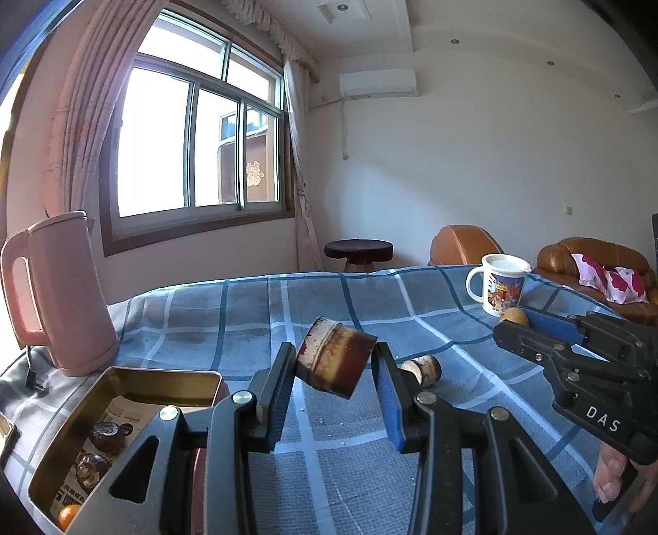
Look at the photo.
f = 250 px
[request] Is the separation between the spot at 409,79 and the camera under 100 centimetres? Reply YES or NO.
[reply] NO.
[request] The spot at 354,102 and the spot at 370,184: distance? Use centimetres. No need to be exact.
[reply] Approximately 96 centimetres.
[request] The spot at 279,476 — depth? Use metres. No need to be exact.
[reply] Approximately 0.15 metres.
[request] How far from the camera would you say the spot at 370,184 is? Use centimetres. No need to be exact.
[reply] Approximately 243 centimetres.
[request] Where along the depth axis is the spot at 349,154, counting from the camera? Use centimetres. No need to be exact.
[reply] Approximately 239 centimetres.
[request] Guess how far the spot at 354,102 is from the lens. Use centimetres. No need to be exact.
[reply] Approximately 218 centimetres.
